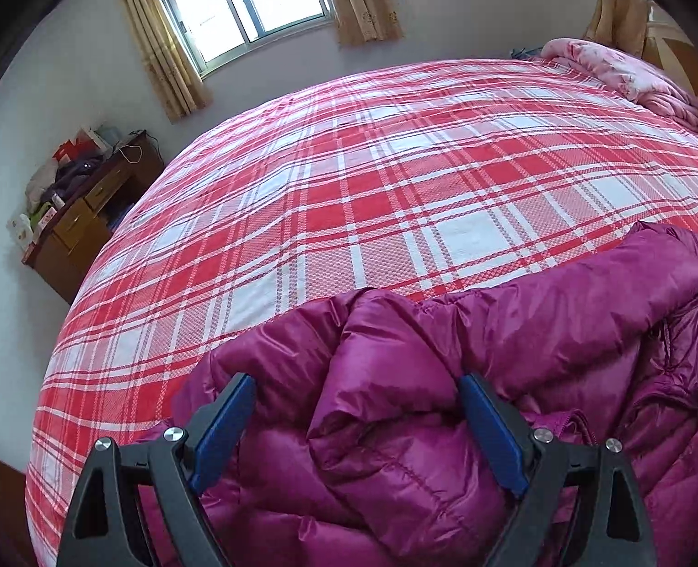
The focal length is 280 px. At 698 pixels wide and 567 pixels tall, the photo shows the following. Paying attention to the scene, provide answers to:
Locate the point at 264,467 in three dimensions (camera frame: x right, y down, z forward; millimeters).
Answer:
(-33, 70, 87)

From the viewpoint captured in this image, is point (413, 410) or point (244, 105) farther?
point (244, 105)

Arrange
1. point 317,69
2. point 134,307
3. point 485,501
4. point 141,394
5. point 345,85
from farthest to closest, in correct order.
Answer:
point 317,69
point 345,85
point 134,307
point 141,394
point 485,501

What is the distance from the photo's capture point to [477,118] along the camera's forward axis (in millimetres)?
306

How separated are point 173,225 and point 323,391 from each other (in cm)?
38.0

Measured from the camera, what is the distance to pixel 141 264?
31.4 centimetres

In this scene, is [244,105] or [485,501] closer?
[485,501]

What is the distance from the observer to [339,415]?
0.086 meters

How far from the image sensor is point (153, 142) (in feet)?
5.262

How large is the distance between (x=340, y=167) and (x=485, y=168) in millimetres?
152

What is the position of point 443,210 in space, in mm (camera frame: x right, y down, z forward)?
(72, -57, 203)

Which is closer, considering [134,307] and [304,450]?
[304,450]

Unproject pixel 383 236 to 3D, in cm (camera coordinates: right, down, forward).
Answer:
(2.5, -3.4, 20.2)

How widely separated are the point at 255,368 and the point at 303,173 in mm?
249

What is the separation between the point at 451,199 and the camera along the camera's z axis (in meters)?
0.208

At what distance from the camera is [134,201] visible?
1.551m

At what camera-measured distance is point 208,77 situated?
135.7 centimetres

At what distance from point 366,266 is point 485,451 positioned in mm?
135

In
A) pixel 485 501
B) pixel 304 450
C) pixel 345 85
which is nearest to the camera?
pixel 485 501

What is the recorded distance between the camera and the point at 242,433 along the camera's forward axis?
0.327 feet

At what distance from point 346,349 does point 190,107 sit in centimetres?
207.8

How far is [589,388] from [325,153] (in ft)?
1.152

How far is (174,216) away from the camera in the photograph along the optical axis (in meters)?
0.375
